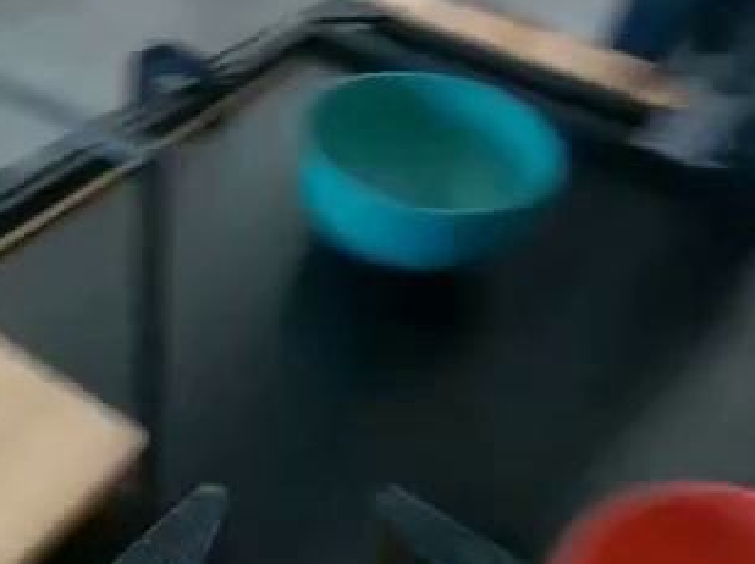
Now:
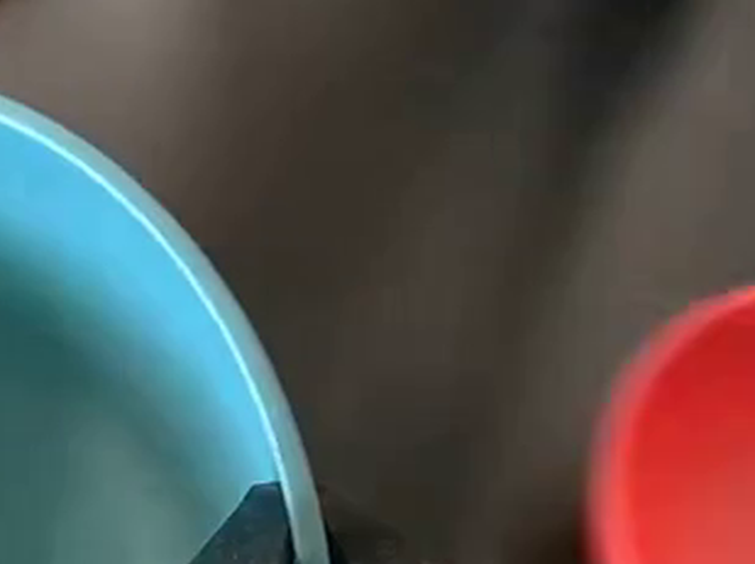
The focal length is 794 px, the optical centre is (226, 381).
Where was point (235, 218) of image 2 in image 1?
[326, 349]
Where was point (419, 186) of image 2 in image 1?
[474, 370]
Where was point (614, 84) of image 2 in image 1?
[646, 343]
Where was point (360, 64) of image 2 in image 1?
[453, 271]
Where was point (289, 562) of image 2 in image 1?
on the gripper
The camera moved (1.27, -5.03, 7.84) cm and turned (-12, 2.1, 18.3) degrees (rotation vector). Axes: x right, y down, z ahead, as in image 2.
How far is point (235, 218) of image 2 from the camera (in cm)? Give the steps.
Match in image 1: (326, 349)
Lens distortion: small
Without the rotation = (326, 349) rotated by (12, -2.1, -18.3) degrees = (257, 155)
Shift in y = 155 - 218 = -63 px
Pixels from centre = 155 - 381 = -226 px
Depth = (focal length * move down - pixels from centre * move ahead) / shift = (794 * (-5.03) - (-226) * 7.84) / (-63) = (-3993.82 - (-1771.84)) / (-63) = -2221.98 / (-63) = 35.3 cm
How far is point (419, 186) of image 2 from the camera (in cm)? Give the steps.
Match in image 1: (474, 370)
Lens distortion: small
Without the rotation = (474, 370) rotated by (12, -2.1, -18.3) degrees = (408, 129)
Shift in y = 129 - 186 = -57 px
Pixels from centre = 129 - 381 = -252 px
Depth = (focal length * move down - pixels from centre * move ahead) / shift = (794 * (-5.03) - (-252) * 7.84) / (-57) = (-3993.82 - (-1975.68)) / (-57) = -2018.14 / (-57) = 35.4 cm
